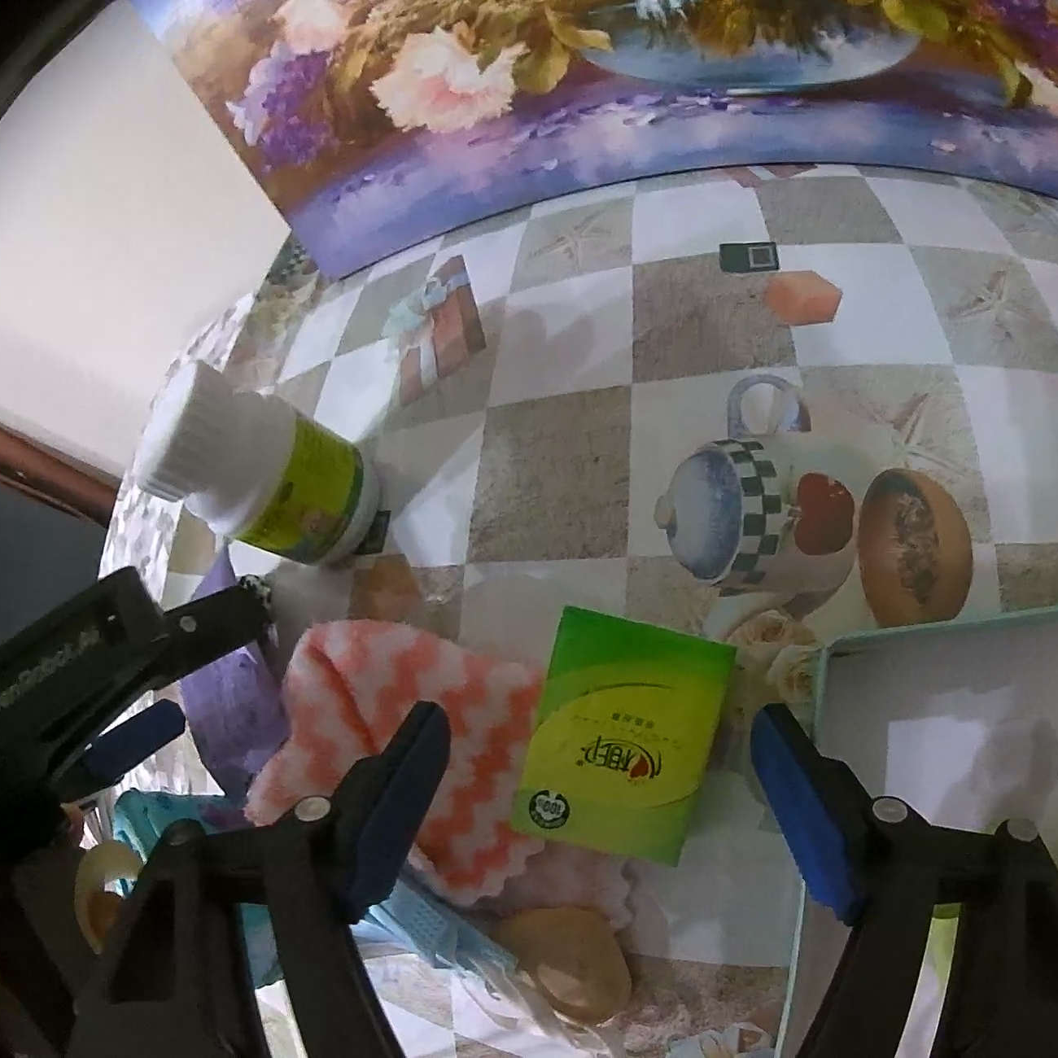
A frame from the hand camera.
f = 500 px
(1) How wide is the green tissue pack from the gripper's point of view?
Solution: 0.046 m
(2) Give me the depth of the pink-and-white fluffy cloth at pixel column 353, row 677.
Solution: 0.140 m
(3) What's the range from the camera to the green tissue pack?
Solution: 0.124 m
